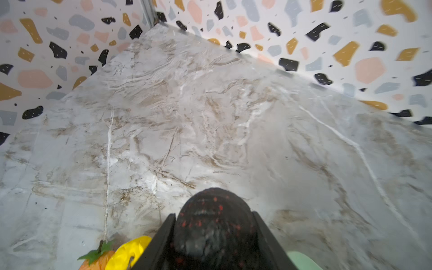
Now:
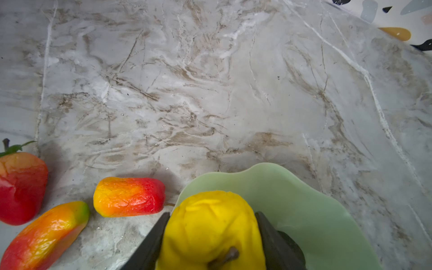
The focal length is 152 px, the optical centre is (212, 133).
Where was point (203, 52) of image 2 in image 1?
[225, 141]
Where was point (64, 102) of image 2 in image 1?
[124, 197]
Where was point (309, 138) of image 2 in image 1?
[320, 211]
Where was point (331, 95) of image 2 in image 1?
[332, 170]
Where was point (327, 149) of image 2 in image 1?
[337, 221]
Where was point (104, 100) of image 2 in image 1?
[154, 192]
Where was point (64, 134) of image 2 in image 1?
[126, 226]
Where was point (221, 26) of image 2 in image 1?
[236, 117]
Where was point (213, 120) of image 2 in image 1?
hidden
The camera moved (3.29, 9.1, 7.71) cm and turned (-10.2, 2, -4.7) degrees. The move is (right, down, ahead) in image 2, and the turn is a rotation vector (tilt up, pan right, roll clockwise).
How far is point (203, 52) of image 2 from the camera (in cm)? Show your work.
Same point in image 1: (225, 141)
Lens distortion: small, but non-square pixels can throw off triangulation
Estimated depth ≈ 26.5 cm
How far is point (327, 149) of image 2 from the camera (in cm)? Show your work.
Same point in image 1: (337, 221)
Lens distortion: small, but non-square pixels can throw off triangulation
Estimated depth ≈ 22.3 cm
